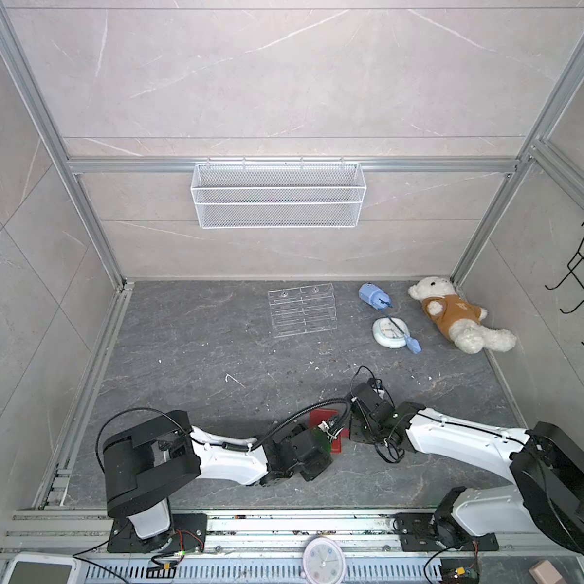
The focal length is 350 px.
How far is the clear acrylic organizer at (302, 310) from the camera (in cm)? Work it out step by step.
Edge pixels: (300, 287), (305, 333)
True size ≈ 14.2 cm
Size in the image = √((305 − 300)² + (333 − 287)²) = 46 px
Distance = focal length × true size / size in the image = 350 × 14.2 / 46 = 108.0 cm
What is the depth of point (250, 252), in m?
1.182
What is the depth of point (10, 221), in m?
0.759
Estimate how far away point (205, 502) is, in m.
0.791
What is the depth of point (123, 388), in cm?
97.2
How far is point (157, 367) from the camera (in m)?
1.015
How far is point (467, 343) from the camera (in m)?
0.931
